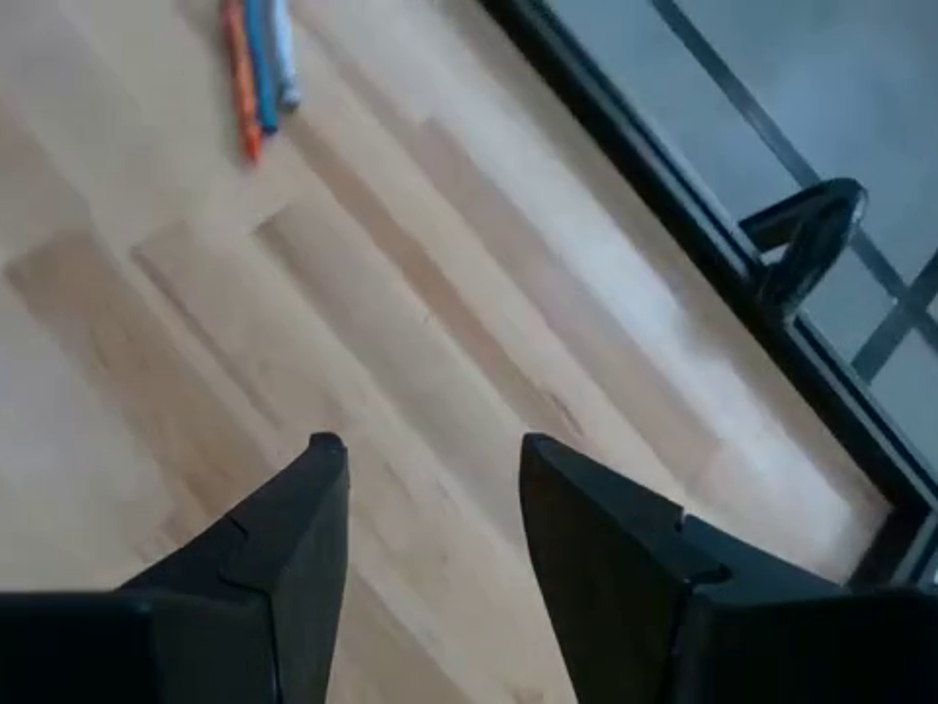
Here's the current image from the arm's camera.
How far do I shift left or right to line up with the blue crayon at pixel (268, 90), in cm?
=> Left 6.4cm
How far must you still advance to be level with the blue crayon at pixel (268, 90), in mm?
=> 218mm
